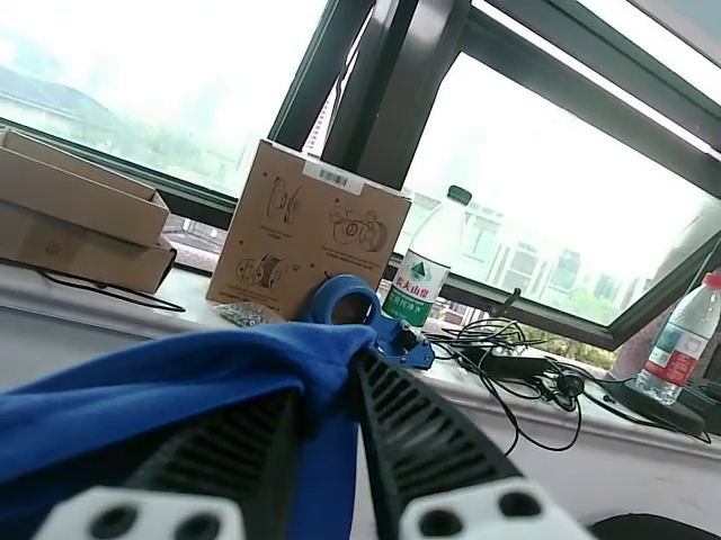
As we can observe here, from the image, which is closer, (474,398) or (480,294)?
(474,398)

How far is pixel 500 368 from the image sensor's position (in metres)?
0.689

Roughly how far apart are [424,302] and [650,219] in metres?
0.799

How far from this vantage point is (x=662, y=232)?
1.158 m

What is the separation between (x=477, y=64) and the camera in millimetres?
904

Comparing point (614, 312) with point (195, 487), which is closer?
point (195, 487)

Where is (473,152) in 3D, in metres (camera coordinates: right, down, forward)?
(0.191, -0.224, 0.964)

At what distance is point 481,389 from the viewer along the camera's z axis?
61.5cm

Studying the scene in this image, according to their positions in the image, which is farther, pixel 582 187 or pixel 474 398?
pixel 582 187

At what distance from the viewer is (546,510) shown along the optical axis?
75 millimetres

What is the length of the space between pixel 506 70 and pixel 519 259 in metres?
0.380

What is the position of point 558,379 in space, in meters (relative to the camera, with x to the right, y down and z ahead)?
(0.260, 0.154, 0.716)

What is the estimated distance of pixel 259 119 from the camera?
2.835 ft

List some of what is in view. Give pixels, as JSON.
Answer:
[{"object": "windows", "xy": [159, 79]}]

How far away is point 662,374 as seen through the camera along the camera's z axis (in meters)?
0.822

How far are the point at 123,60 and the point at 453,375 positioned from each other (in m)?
0.682

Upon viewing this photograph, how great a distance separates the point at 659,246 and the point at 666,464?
0.588m

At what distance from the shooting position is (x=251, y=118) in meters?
0.861
